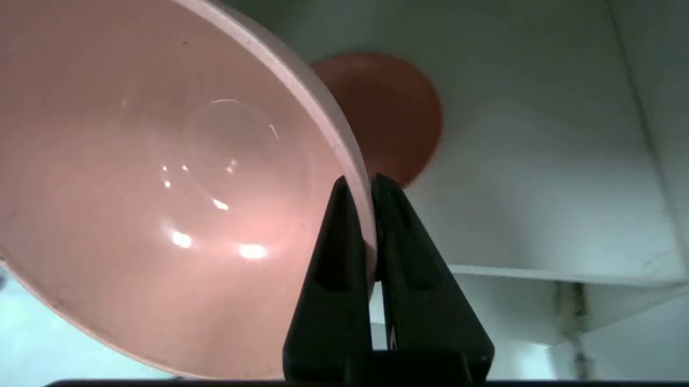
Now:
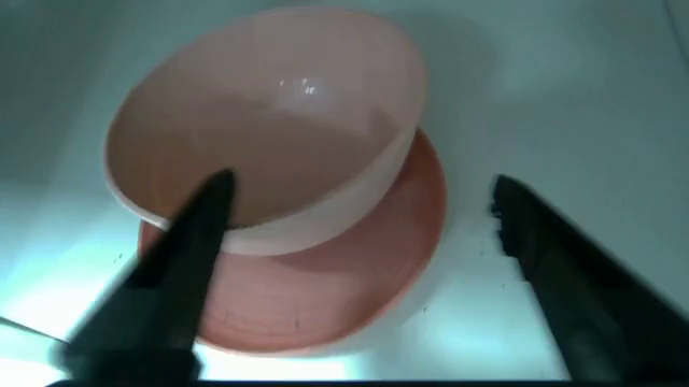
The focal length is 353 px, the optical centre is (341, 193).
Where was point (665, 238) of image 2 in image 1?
[589, 116]
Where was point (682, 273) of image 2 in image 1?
[599, 136]
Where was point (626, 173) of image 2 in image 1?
[563, 80]
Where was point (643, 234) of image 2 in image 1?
[575, 117]
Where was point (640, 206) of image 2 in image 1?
[573, 100]
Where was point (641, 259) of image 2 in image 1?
[574, 132]
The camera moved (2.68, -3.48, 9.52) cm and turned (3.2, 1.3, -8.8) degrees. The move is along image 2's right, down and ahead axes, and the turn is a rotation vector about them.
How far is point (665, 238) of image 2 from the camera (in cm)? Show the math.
Match in image 1: (589, 116)
Lens distortion: small
Without the rotation = (589, 116) rotated by (-3.2, -1.3, 8.8) degrees = (583, 175)
Parallax in x = 583 - 665 = -82 px
Pixels from centre = 583 - 341 = 242 px
Depth = (focal length · move right - pixels from centre · move ahead) / parallax = (353 · 2.68 - 242 · 9.52) / (-82) = (946.04 - 2303.84) / (-82) = -1357.8 / (-82) = 16.6 cm
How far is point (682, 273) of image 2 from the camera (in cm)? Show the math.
Match in image 1: (599, 136)
Lens distortion: small
Without the rotation = (599, 136) rotated by (-3.2, -1.3, 8.8) degrees = (590, 195)
Parallax in x = 590 - 682 = -92 px
Pixels from centre = 590 - 341 = 249 px
Depth = (focal length · move right - pixels from centre · move ahead) / parallax = (353 · 2.68 - 249 · 9.52) / (-92) = (946.04 - 2370.48) / (-92) = -1424.44 / (-92) = 15.5 cm
